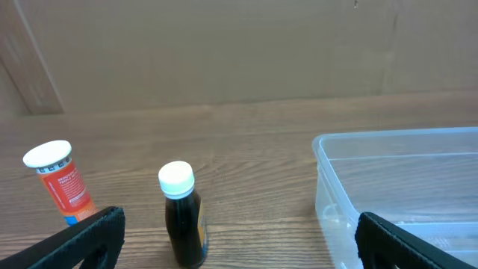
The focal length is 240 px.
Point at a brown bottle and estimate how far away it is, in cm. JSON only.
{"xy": [184, 219], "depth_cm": 21.4}
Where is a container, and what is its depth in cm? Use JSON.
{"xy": [397, 174], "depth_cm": 29.3}
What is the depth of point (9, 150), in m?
0.476
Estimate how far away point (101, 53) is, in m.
0.553
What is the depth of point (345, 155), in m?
0.277
